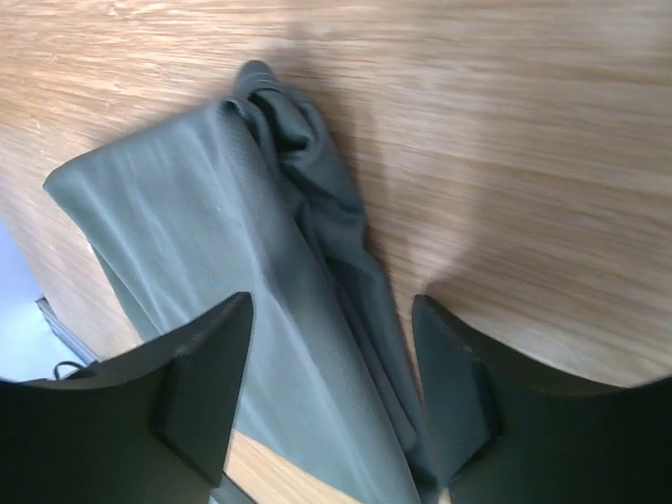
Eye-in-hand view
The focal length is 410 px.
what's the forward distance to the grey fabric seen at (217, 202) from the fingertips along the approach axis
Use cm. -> 3.7 cm
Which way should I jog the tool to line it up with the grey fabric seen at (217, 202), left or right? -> Left
